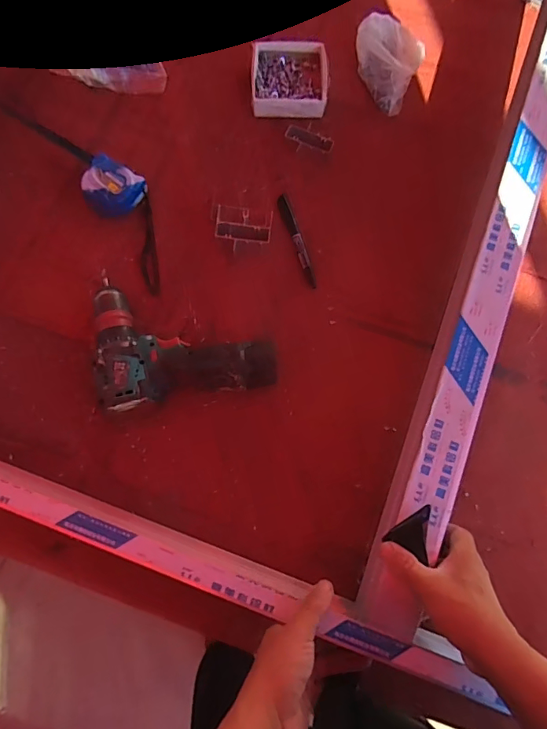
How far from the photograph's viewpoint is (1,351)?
559mm

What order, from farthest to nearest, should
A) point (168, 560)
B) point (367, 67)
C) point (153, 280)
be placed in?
point (367, 67) → point (153, 280) → point (168, 560)

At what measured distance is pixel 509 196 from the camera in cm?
50.7

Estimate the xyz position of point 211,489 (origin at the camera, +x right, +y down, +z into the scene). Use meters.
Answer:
(-0.071, 0.141, 0.523)

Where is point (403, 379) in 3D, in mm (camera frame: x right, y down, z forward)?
(155, 17, 551)

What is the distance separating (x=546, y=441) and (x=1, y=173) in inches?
30.22

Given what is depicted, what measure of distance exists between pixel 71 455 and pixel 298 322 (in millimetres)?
305

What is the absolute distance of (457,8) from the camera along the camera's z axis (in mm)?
703

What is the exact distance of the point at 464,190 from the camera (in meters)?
0.590

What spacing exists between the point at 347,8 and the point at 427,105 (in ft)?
0.689

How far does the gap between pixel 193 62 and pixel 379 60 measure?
0.261 m

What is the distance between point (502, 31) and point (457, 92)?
0.150 metres

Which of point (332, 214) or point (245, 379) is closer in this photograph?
point (245, 379)

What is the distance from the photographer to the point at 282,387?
21.48 inches

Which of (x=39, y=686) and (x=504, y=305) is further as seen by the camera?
(x=39, y=686)

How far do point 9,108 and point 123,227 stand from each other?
0.798 feet

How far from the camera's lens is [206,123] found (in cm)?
64.7

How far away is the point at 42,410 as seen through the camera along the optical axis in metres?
0.541

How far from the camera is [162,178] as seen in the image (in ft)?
2.047

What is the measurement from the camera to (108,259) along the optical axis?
58.6 centimetres

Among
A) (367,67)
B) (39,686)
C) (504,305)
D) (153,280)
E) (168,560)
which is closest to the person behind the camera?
(168,560)

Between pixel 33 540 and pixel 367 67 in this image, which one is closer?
pixel 33 540

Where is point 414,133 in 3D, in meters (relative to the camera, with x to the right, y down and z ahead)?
(0.195, -0.318, 0.637)
